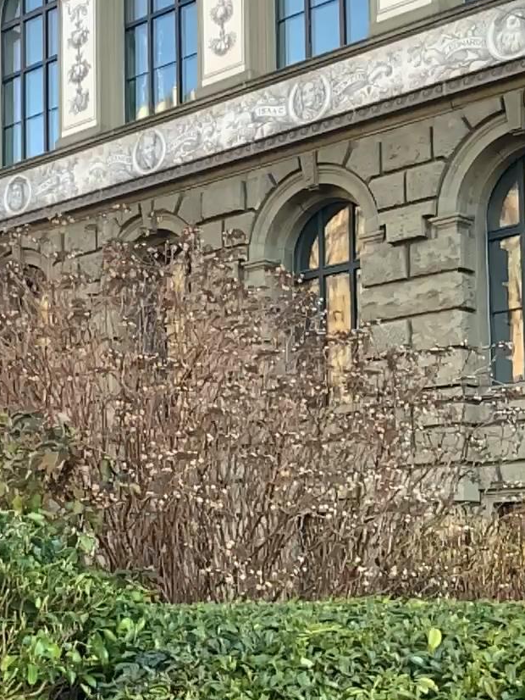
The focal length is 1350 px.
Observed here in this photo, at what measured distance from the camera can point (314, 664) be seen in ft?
12.8

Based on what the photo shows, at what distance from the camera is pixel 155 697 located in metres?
3.93

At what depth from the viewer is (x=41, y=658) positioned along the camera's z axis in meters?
4.15

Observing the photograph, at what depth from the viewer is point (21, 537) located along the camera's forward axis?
4.56 meters
